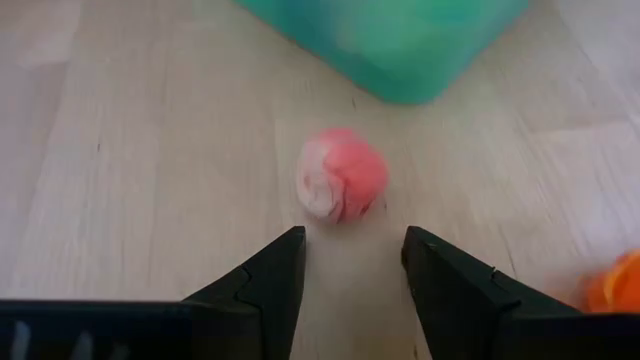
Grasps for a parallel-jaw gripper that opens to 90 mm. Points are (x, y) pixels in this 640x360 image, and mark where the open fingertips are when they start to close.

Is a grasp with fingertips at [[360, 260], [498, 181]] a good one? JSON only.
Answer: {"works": false, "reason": "misses"}

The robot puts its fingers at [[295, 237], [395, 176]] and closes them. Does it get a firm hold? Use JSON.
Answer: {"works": true}

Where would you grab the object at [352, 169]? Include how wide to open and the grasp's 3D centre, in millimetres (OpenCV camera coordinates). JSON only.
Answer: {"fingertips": [[268, 186], [411, 187]], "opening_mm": 50, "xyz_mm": [6, 1, 114]}

